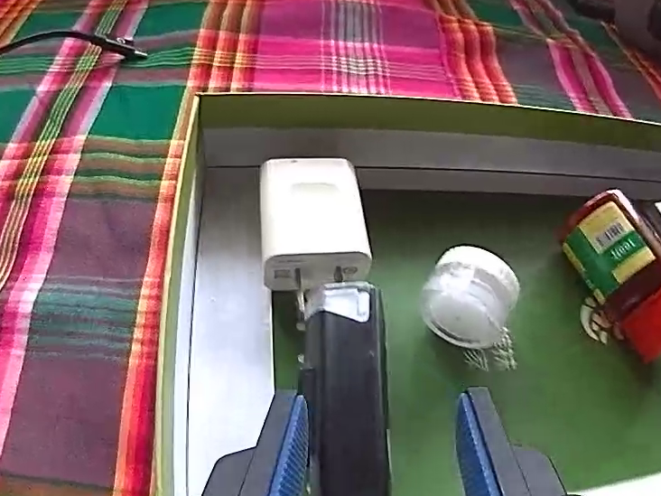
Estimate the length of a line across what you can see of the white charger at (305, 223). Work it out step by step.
Real size ≈ 3.2 cm
Edges: (260, 226), (364, 221)
Size in the image = sqrt((364 - 260)^2 + (226 - 221)^2) = 104 px
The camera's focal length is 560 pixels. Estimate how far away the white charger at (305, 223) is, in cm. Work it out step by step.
Depth = focal length * real size / size in the image = 560 * 3.2 / 104 = 17.2 cm
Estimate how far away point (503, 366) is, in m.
0.17
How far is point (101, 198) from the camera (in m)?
0.19
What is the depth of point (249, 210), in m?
0.19
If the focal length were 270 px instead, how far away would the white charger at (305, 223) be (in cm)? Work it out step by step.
Depth = focal length * real size / size in the image = 270 * 3.2 / 104 = 8.3 cm
